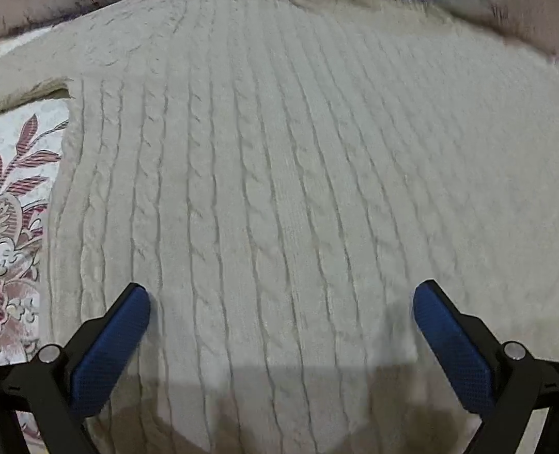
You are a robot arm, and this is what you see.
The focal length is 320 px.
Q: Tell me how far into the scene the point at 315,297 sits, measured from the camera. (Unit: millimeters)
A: 131 millimeters
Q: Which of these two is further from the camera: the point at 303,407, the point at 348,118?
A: the point at 348,118
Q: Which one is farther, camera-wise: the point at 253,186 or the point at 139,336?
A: the point at 253,186
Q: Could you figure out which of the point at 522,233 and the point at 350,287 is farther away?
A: the point at 522,233
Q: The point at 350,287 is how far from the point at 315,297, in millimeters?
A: 17 millimeters
